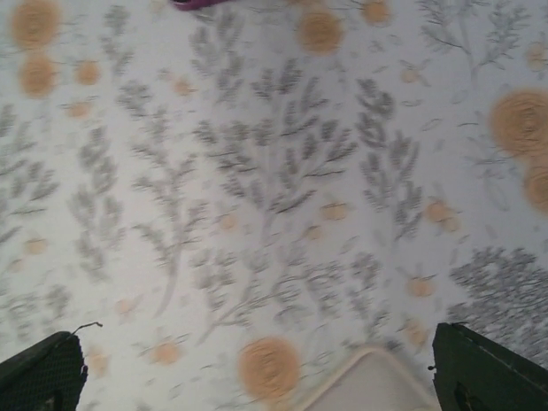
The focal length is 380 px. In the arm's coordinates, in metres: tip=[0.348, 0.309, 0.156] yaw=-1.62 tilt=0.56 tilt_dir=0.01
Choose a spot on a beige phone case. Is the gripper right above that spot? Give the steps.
Beige phone case: at (372, 394)
Where the gripper would land: (274, 296)
Error right in the image: about 0.059 m
Error up in the image: about -0.059 m
Image right, in the arm's axes = (cos(yaw), sin(yaw)) = (cos(-1.62), sin(-1.62)) = (-0.049, -0.999)
Image up, in the arm's axes = (-sin(yaw), cos(yaw)) = (0.999, -0.049)
Move = error right * image right + error up * image up = 0.059 * (-0.049, -0.999) + (-0.059) * (0.999, -0.049) = (-0.062, -0.056) m
New position = tip + move = (0.348, 0.309) + (-0.062, -0.056) = (0.286, 0.253) m
Distance to move = sqrt((-0.062)^2 + (-0.056)^2) = 0.084 m
Lined up (within 0.02 m)? 0.084 >= 0.02, so no
